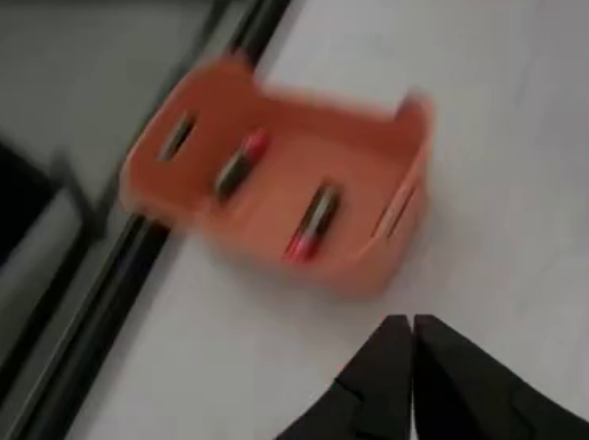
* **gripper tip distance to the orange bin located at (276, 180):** 22.1 cm
